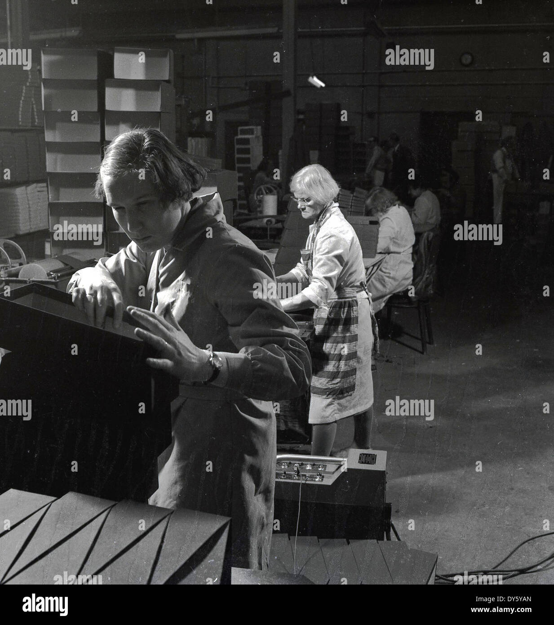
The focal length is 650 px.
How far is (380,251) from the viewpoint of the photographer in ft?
12.5

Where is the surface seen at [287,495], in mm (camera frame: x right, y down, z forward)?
(25, 449, 1607)

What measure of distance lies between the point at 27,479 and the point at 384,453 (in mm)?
1023

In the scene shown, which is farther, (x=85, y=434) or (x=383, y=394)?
(x=383, y=394)

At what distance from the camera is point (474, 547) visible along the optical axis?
7.27 ft

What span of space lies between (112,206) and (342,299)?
1.55 m

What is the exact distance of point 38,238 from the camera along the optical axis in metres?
3.40

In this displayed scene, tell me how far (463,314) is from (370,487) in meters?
4.01

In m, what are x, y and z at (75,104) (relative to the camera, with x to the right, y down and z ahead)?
(-0.63, -0.65, 2.04)

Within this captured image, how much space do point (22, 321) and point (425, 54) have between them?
851cm

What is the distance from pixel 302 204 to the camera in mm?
2355

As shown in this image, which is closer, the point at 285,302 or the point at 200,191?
the point at 200,191

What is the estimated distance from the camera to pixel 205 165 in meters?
1.99

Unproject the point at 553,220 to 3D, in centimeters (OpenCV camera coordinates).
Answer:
(299, -99, 709)

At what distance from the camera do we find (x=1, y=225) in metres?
3.14

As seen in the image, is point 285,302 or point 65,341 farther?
point 285,302

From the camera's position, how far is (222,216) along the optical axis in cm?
109

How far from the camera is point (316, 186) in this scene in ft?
7.59

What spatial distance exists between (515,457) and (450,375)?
1.10m

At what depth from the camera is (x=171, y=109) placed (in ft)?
6.66
